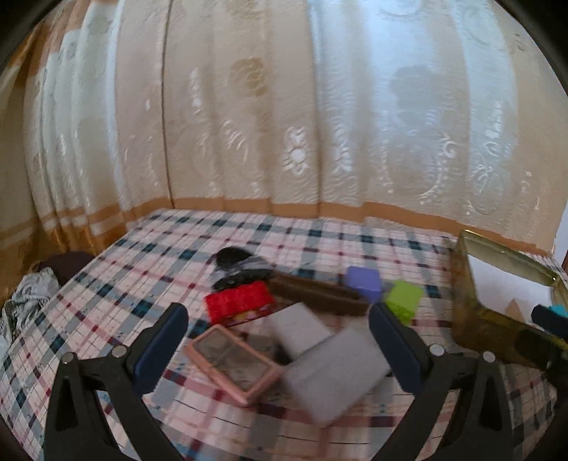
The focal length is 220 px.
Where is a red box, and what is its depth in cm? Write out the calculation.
Location: (240, 301)
Opposite edges: (208, 313), (271, 295)
Size in the image = sqrt((271 - 208)^2 + (313 - 295)^2) = 66 px
Actual size: about 6.2 cm
Depth = focal length * actual size / size in the image = 220 * 6.2 / 66 = 20.7 cm
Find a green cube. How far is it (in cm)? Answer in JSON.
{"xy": [405, 300], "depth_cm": 17.4}
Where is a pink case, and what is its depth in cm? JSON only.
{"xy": [234, 365], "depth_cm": 14.1}
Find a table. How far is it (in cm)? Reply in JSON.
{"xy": [178, 234], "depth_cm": 35.0}
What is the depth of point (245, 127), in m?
0.332
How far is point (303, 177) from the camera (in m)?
0.353
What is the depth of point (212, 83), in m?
0.291
